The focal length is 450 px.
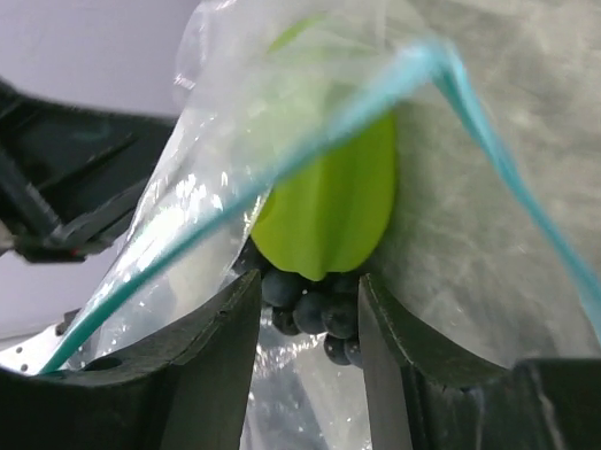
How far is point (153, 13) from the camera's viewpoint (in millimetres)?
518

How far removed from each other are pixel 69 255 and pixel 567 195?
0.679ft

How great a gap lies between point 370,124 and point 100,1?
463 mm

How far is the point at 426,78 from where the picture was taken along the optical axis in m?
0.146

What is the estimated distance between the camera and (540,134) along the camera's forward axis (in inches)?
4.26

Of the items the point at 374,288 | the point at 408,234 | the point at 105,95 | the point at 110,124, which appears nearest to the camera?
the point at 374,288

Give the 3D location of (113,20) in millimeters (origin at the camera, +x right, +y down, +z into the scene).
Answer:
(-208, -228, 510)

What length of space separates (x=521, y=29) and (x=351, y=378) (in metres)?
0.180

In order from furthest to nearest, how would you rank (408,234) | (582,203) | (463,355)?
1. (408,234)
2. (582,203)
3. (463,355)

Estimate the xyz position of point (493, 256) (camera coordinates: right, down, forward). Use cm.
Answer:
(5.6, 0.9, 12.8)

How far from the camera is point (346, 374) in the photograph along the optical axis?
9.36 inches

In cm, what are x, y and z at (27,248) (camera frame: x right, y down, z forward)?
(-11.5, 1.0, 19.5)

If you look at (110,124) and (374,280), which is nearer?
(374,280)

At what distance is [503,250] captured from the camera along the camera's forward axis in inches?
4.90

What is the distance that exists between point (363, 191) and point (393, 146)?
0.82 inches

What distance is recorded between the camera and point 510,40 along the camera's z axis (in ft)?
0.372

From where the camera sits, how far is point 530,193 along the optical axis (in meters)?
0.109

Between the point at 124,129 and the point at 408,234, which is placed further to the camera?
the point at 124,129

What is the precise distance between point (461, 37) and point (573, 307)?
8.2 centimetres

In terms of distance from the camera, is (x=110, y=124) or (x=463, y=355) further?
(x=110, y=124)

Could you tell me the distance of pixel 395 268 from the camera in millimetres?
181

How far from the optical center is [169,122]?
0.217 meters

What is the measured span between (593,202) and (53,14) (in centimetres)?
55.7
